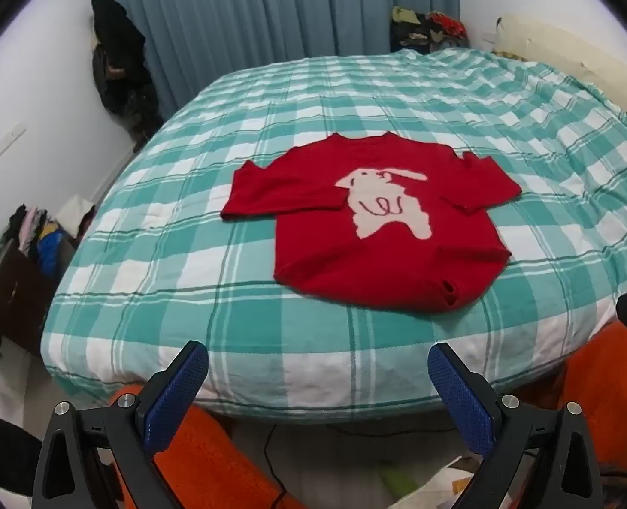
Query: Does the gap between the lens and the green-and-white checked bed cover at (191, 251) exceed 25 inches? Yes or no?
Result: No
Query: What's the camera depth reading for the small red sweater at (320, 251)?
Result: 13.7 inches
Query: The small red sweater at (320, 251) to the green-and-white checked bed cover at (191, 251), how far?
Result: 8.6 inches
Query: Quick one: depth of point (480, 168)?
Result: 17.8 inches
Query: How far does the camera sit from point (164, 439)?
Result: 2.5 inches
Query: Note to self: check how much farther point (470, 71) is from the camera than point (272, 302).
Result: 23.2 inches
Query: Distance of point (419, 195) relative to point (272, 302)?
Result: 11.7 inches
